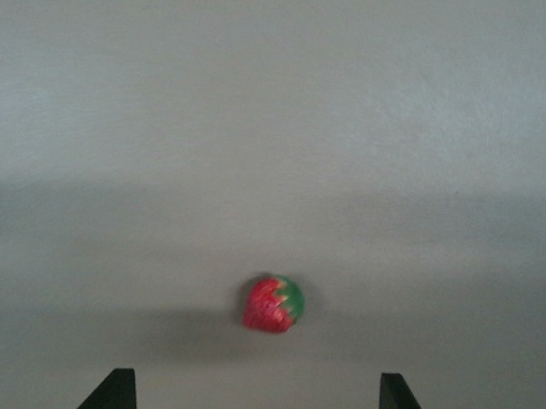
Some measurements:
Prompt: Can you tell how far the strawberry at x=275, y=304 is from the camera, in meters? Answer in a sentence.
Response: The strawberry at x=275, y=304 sits 0.233 meters from the camera.

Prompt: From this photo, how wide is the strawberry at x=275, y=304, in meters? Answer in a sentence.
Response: The true width of the strawberry at x=275, y=304 is 0.031 meters.

